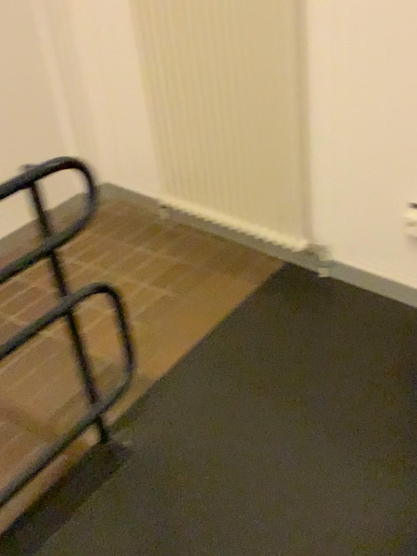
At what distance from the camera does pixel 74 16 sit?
2950 mm

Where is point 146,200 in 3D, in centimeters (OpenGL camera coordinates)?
(-29, 37, -331)

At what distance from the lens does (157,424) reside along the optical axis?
2.13 m

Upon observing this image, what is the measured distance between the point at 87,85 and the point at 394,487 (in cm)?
221

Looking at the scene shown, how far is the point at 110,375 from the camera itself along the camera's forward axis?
2.33m

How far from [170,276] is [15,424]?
32.4 inches

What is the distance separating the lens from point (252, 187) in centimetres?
264

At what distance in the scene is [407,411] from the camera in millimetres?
2043

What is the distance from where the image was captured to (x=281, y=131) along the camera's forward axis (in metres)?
2.41

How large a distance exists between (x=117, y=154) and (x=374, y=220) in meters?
1.40

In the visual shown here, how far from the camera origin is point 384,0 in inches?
78.1

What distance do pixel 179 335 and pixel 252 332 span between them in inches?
10.2

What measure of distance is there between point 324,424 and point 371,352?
0.36 m

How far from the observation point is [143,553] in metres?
1.75

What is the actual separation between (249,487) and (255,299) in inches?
34.5

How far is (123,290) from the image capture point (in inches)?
108

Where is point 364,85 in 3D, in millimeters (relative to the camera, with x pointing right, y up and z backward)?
(492, 607, -2172)

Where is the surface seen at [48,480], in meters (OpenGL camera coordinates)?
(-0.49, -0.62, -2.16)
